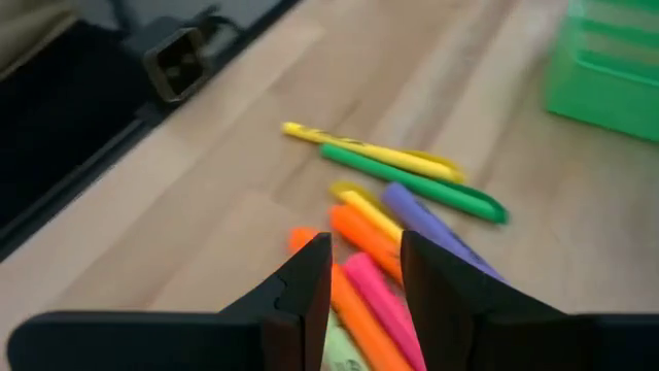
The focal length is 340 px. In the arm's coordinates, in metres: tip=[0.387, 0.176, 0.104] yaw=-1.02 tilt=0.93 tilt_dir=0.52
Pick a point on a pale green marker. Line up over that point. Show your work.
Pale green marker: pixel (342, 356)
Spot straight below the gripper: (341, 310)
Offset right in the image ≈ 0.000 m
Offset up in the image ≈ -0.023 m
Image right, in the arm's axes = (cos(yaw), sin(yaw)) = (cos(-1.02), sin(-1.02)) = (0.523, -0.852)
Image up, in the arm's axes = (-sin(yaw), cos(yaw)) = (0.852, 0.523)
Move = offset right × image right + offset up × image up = 0.000 × (0.523, -0.852) + (-0.023) × (0.852, 0.523) = (-0.020, -0.012) m
Target = tip + move = (0.387, 0.176) + (-0.020, -0.012) = (0.367, 0.164) m
Length of the move = √((-0.020)² + (-0.012)²) = 0.023 m
Lined up to begin with (within 0.02 m)? 0.023 ≥ 0.02, so no
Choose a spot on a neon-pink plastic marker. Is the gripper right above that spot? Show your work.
Neon-pink plastic marker: pixel (389, 310)
Spot straight below the gripper: (341, 310)
Offset right in the image ≈ 0.026 m
Offset up in the image ≈ -0.001 m
Image right, in the arm's axes = (cos(yaw), sin(yaw)) = (cos(-1.02), sin(-1.02)) = (0.523, -0.852)
Image up, in the arm's axes = (-sin(yaw), cos(yaw)) = (0.852, 0.523)
Move = offset right × image right + offset up × image up = 0.026 × (0.523, -0.852) + (-0.001) × (0.852, 0.523) = (0.013, -0.023) m
Target = tip + move = (0.387, 0.176) + (0.013, -0.023) = (0.400, 0.153) m
Length of the move = √(0.013² + (-0.023)²) = 0.026 m
Lined up (within 0.02 m)? 0.026 ≥ 0.02, so no
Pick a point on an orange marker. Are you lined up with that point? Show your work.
Orange marker: pixel (351, 223)
Spot straight below the gripper: (341, 310)
Offset right in the image ≈ 0.006 m
Offset up in the image ≈ 0.050 m
Image right, in the arm's axes = (cos(yaw), sin(yaw)) = (cos(-1.02), sin(-1.02)) = (0.523, -0.852)
Image up, in the arm's axes = (-sin(yaw), cos(yaw)) = (0.852, 0.523)
Move = offset right × image right + offset up × image up = 0.006 × (0.523, -0.852) + 0.050 × (0.852, 0.523) = (0.046, 0.021) m
Target = tip + move = (0.387, 0.176) + (0.046, 0.021) = (0.433, 0.197) m
Length of the move = √(0.046² + 0.021²) = 0.051 m
Lined up (within 0.02 m)? 0.051 ≥ 0.02, so no
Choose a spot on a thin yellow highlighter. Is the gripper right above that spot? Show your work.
Thin yellow highlighter: pixel (415, 161)
Spot straight below the gripper: (341, 310)
Offset right in the image ≈ 0.051 m
Offset up in the image ≈ 0.097 m
Image right, in the arm's axes = (cos(yaw), sin(yaw)) = (cos(-1.02), sin(-1.02)) = (0.523, -0.852)
Image up, in the arm's axes = (-sin(yaw), cos(yaw)) = (0.852, 0.523)
Move = offset right × image right + offset up × image up = 0.051 × (0.523, -0.852) + 0.097 × (0.852, 0.523) = (0.109, 0.007) m
Target = tip + move = (0.387, 0.176) + (0.109, 0.007) = (0.496, 0.183) m
Length of the move = √(0.109² + 0.007²) = 0.109 m
Lined up (within 0.02 m)? 0.109 ≥ 0.02, so no
